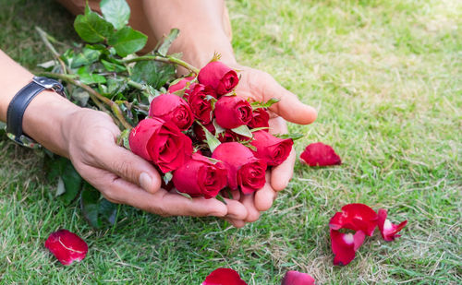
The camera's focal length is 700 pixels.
### So how far away from us is the wristwatch @ 23,104 in this picture?
[A] 218.6 centimeters
[B] 95.8 centimeters
[C] 144.7 centimeters
[D] 63.5 centimeters
D

### For this image, determine the depth of the bouquet of red roses @ 209,136.
[A] 29.2 centimeters
[B] 106.3 centimeters
[C] 55.7 centimeters
[D] 203.0 centimeters
C

